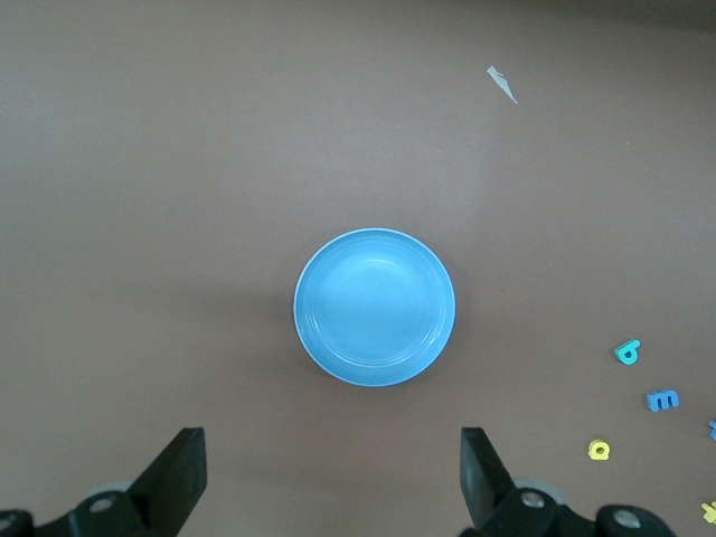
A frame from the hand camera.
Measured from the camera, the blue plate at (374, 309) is 0.549 meters away.
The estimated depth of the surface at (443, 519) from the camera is 0.593 meters.
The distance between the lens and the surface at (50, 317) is 0.556 meters.
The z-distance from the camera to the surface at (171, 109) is 0.525 meters.
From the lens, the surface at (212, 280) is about 0.551 meters away.
